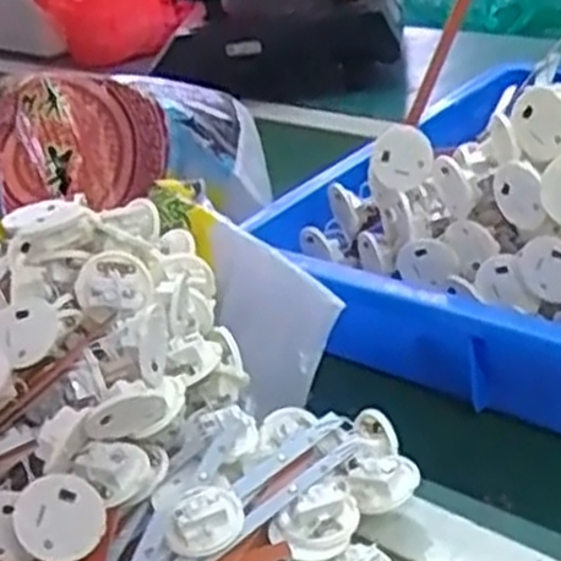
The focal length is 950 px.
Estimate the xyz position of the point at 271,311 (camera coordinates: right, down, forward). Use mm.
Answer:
(-5, 19, 568)

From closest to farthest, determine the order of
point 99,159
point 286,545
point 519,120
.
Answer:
point 286,545
point 519,120
point 99,159

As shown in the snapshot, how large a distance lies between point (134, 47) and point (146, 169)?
848 millimetres

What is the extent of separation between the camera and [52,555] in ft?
1.362

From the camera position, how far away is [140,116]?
0.755 meters

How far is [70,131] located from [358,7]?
512 millimetres

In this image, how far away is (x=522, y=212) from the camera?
0.531 m

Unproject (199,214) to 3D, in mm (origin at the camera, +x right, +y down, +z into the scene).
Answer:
(-51, -40, 606)

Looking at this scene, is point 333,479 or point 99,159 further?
point 99,159

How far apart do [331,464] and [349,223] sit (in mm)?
247

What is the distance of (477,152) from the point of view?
0.605 meters

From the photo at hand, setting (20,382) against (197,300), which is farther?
(197,300)

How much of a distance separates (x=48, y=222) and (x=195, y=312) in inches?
3.78

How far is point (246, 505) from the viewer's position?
456 mm

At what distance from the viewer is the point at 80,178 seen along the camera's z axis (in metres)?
0.708

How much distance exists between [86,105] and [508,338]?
0.405 meters

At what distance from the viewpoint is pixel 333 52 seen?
1.153 metres

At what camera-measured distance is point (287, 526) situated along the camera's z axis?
446 mm

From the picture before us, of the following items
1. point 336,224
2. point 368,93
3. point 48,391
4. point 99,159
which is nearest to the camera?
point 48,391

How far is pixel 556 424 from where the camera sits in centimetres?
52.4

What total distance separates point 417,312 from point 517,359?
63mm

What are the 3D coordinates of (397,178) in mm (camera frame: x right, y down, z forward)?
(75, -64, 607)
